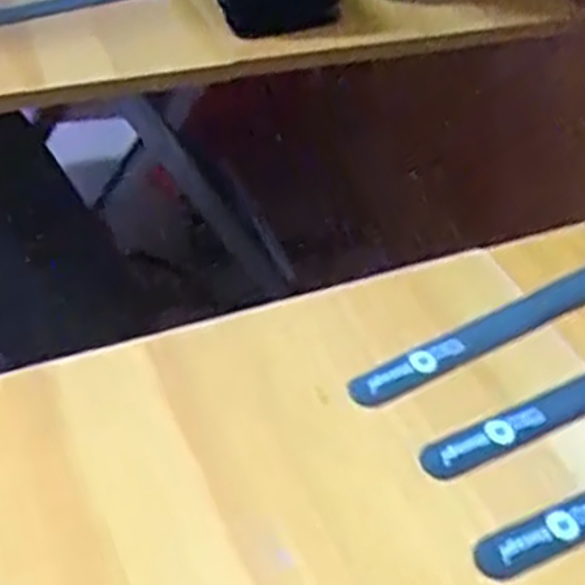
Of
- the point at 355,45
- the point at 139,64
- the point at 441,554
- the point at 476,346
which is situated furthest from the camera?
the point at 355,45

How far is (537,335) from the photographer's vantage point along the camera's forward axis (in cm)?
50.5

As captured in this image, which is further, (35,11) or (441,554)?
(35,11)

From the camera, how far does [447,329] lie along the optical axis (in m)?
0.49

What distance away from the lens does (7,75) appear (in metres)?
0.59

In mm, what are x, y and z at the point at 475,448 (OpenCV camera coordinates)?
(83, 71, 445)

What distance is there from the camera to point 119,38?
66.0 cm

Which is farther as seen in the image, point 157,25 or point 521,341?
point 157,25

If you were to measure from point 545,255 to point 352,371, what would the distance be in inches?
5.79

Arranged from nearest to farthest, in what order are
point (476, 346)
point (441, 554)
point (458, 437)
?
point (441, 554), point (458, 437), point (476, 346)

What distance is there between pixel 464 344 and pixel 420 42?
31.8 cm

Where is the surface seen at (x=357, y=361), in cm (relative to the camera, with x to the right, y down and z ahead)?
(3.1, 3.4, 47.2)

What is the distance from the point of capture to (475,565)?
0.40 metres

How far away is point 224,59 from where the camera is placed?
65.1 cm

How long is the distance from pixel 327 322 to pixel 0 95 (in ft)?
0.92

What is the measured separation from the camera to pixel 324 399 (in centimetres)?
45.5

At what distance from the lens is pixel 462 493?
431mm

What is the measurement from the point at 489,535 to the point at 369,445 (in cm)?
6.4

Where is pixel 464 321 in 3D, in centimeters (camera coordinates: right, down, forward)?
(8.8, 1.5, 50.1)

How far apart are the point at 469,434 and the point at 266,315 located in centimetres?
11.4

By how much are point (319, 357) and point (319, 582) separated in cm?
11.5

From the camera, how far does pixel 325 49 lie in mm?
685

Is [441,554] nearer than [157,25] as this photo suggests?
Yes
